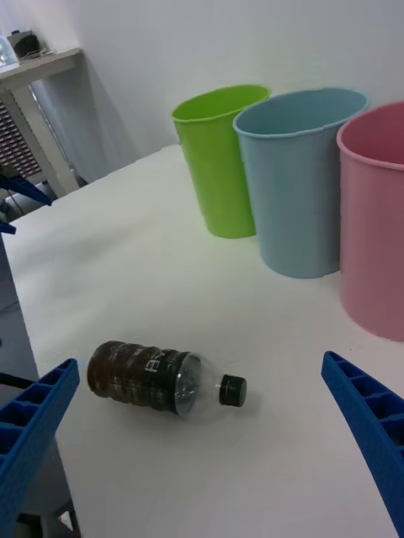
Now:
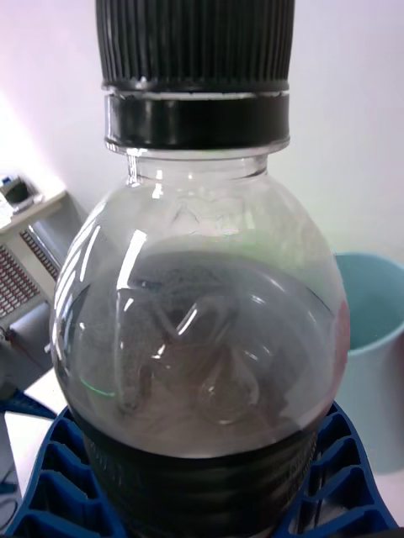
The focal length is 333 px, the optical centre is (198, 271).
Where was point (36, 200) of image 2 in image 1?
[47, 53]
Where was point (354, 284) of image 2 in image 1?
[329, 116]
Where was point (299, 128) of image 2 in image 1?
out of view
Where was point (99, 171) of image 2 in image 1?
[120, 19]
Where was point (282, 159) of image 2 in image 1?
out of view
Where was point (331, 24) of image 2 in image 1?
out of view
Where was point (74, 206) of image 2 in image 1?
[87, 69]
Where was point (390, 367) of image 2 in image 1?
[332, 158]
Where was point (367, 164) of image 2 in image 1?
out of view
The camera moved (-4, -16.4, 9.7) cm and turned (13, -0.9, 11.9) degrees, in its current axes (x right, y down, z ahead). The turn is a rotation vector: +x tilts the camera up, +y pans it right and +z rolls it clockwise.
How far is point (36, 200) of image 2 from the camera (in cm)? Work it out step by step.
Same point in image 1: (47, 53)
Lens distortion: too large to triangulate
Estimated depth ≈ 198.6 cm
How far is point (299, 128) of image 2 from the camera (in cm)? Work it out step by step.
Same point in image 1: out of view, so can't triangulate
Estimated depth ≈ 45.0 cm
